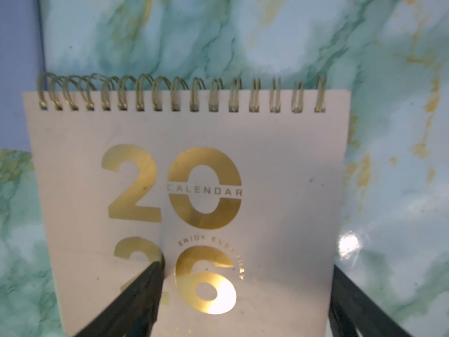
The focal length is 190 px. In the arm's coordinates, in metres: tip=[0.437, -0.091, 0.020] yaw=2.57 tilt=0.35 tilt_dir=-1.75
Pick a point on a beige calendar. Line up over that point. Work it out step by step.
Beige calendar: at (193, 174)
Where the gripper would land: (237, 272)
Gap right in the picture ≈ -0.016 m
Gap up in the picture ≈ 0.049 m
Picture right, in the arm's axes = (cos(yaw), sin(yaw)) = (cos(2.57), sin(2.57)) = (-0.841, 0.541)
Picture up, in the arm's axes = (-sin(yaw), cos(yaw)) = (-0.541, -0.841)
Move = gap right × picture right + gap up × picture up = -0.016 × (-0.841, 0.541) + 0.049 × (-0.541, -0.841) = (-0.013, -0.050) m
Goal = tip + move = (0.437, -0.091) + (-0.013, -0.050) = (0.424, -0.141) m
Length of the move = √((-0.013)² + (-0.050)²) = 0.052 m
Already lined up (within 0.02 m)? 0.052 ≥ 0.02, so no
